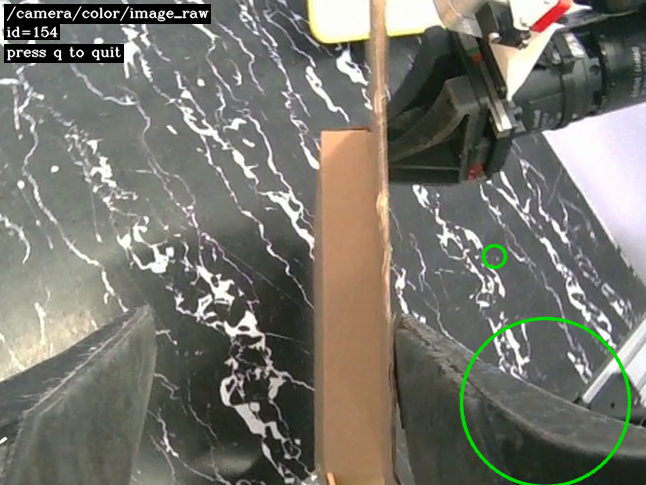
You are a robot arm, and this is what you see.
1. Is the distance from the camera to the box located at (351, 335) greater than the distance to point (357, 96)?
no
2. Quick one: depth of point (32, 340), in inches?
Its depth is about 13.8 in.
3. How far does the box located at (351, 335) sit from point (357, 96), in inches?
It comes to 18.1 in.
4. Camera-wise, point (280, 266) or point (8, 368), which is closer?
Point (8, 368) is nearer the lens.
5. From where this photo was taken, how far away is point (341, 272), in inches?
Approximately 6.6 in.
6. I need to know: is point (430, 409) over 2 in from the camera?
yes
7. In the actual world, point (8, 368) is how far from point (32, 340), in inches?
I get 0.9 in.
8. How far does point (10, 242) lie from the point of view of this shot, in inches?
I'd say 14.4 in.
